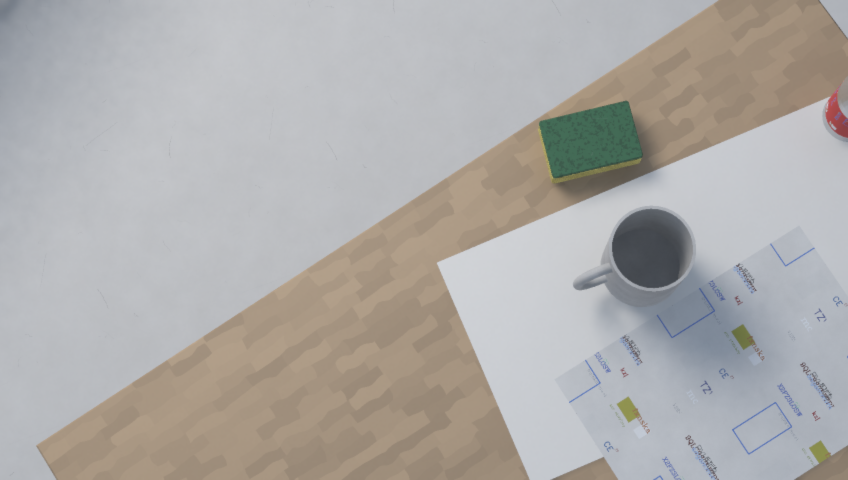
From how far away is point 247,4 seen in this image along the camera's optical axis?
93.43 inches

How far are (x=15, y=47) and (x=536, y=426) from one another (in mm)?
1183

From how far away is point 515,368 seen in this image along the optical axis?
159.0 cm

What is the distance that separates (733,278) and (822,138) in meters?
0.175

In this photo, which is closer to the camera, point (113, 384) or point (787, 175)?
point (787, 175)

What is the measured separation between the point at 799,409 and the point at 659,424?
0.141 m

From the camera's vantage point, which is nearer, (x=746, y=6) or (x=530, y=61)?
(x=746, y=6)

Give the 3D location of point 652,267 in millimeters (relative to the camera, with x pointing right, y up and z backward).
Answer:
(233, -28, -1599)

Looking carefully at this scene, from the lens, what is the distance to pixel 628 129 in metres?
1.600

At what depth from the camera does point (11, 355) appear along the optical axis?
2.290 meters

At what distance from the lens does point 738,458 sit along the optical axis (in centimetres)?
156.5

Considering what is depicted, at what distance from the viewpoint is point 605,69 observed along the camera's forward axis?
7.657 ft

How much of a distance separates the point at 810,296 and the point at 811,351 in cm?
5.6

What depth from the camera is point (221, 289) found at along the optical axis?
2296 mm

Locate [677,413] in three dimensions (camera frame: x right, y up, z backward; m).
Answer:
(0.255, -0.174, -1.575)

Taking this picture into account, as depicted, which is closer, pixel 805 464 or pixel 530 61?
pixel 805 464

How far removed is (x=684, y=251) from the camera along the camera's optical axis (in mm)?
1553
